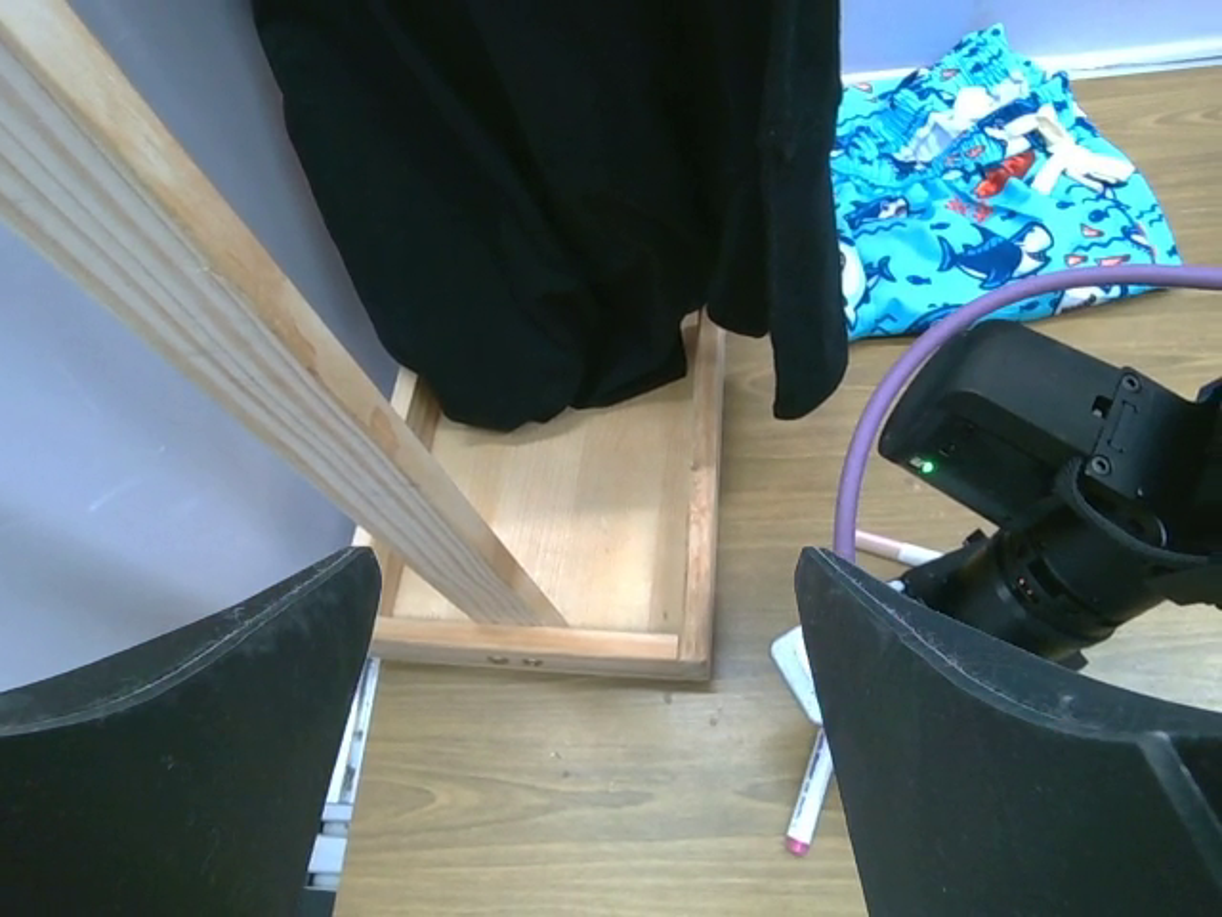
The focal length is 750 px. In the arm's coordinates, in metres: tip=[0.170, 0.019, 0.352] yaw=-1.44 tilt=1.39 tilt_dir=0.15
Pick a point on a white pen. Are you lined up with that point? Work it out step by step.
White pen: pixel (799, 835)
Going straight down, the gripper lands at: (689, 779)
Error right in the image: about 0.059 m
Error up in the image: about -0.032 m
Image right, in the arm's axes = (cos(yaw), sin(yaw)) = (cos(-1.44), sin(-1.44)) = (0.130, -0.991)
Image up, in the arm's axes = (-sin(yaw), cos(yaw)) = (0.991, 0.130)
Move = error right * image right + error up * image up = 0.059 * (0.130, -0.991) + (-0.032) * (0.991, 0.130) = (-0.024, -0.063) m
Goal = tip + move = (0.170, 0.019) + (-0.024, -0.063) = (0.146, -0.044) m
Length of the move = sqrt((-0.024)^2 + (-0.063)^2) = 0.067 m
Lined up (within 0.02 m)? 0.067 >= 0.02, so no
